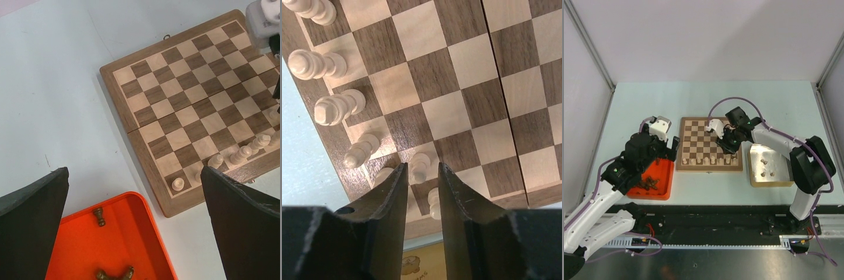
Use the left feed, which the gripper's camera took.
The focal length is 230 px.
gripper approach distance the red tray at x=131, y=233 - 1 in
